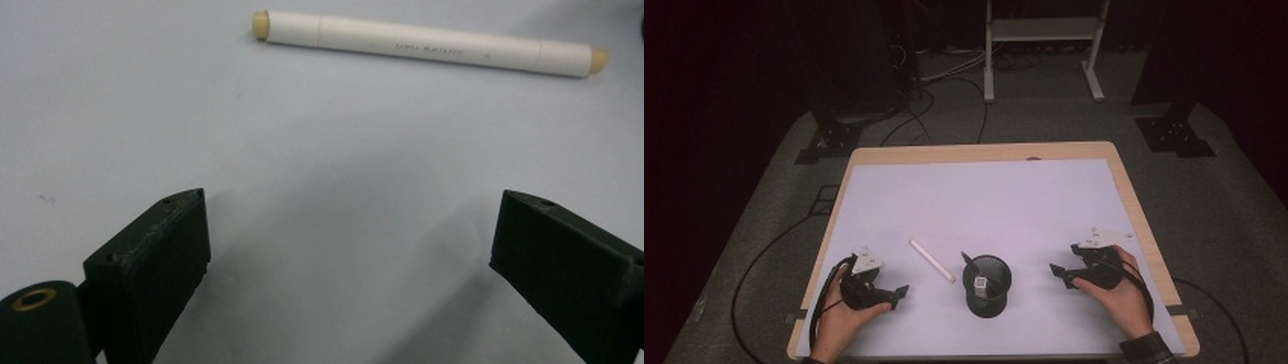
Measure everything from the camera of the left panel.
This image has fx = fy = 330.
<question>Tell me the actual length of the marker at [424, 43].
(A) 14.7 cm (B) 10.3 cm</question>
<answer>A</answer>
